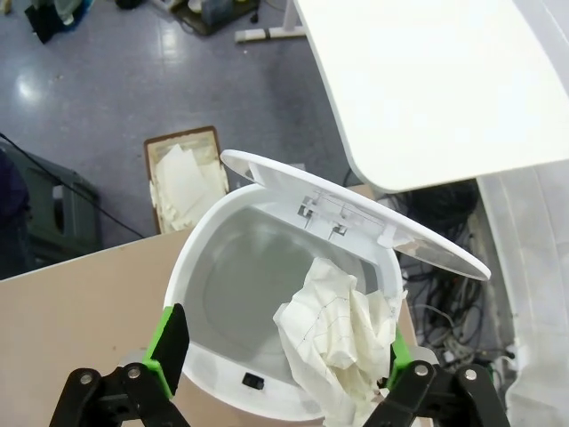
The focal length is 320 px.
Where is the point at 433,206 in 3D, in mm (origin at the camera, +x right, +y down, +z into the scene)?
(612, -64, 1233)

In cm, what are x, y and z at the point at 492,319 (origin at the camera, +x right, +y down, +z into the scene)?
(97.7, 45.7, 125.6)

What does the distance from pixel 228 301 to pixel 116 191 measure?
3.727ft

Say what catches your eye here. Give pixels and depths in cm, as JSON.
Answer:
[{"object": "white bin", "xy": [222, 302], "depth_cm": 19.8}]

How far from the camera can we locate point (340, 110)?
0.367m

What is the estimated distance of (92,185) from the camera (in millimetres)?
1125

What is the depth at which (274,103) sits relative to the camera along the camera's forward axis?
1302 millimetres

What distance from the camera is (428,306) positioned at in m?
1.217

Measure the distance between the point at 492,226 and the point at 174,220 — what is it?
4.312ft

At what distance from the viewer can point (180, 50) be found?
1.285 m

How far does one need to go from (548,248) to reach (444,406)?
4.255 feet

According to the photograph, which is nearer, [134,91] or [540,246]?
[540,246]

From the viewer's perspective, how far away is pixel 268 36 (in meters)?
1.340

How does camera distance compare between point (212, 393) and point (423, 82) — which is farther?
point (423, 82)

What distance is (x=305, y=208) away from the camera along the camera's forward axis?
0.618 feet

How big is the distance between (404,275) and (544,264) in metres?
0.603

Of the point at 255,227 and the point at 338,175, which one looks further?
the point at 338,175

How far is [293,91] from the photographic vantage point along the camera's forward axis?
1.327 meters
